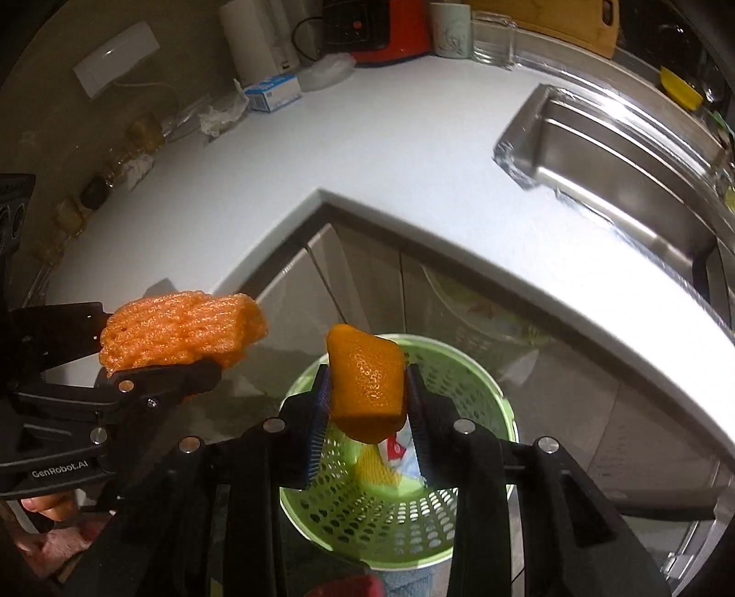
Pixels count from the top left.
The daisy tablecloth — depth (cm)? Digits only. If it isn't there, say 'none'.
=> none
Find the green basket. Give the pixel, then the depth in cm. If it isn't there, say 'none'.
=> (459, 381), 31.9 cm
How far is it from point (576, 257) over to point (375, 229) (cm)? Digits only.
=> 16.7
